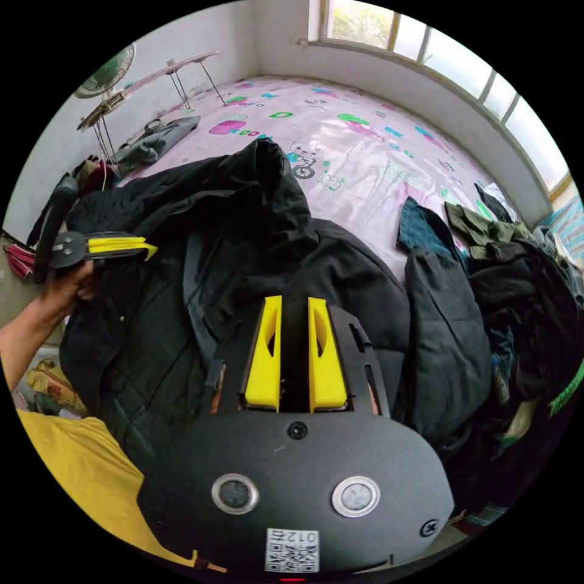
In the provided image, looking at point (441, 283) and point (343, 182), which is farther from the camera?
point (343, 182)

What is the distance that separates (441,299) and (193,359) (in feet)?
1.37

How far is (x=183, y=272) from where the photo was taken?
0.27 m

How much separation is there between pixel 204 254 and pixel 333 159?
43.2 centimetres

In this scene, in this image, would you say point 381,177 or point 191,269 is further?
point 381,177

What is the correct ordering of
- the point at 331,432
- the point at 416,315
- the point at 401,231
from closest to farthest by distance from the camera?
the point at 331,432 < the point at 416,315 < the point at 401,231

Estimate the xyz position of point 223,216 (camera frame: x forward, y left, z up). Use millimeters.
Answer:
(282, 130, 153)

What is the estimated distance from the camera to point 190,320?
9.64 inches

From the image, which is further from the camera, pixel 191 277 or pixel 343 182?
pixel 343 182

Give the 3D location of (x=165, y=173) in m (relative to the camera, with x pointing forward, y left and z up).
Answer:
(0.311, 0.352, 0.342)

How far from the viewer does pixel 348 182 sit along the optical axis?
364 millimetres

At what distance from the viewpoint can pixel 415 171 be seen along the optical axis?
0.40 meters

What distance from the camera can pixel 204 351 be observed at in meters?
0.23

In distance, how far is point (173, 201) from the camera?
0.29 metres

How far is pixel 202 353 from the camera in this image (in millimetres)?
225

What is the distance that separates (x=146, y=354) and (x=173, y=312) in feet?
0.32

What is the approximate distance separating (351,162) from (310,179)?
16.6 centimetres

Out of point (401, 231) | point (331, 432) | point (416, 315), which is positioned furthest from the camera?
point (401, 231)

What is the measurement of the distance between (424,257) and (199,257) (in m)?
0.41

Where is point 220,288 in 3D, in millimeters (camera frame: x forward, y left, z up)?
(263, 118, 16)

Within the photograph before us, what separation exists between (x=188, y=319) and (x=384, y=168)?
0.64m

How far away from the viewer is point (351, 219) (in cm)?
33.7

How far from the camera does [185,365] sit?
224 mm
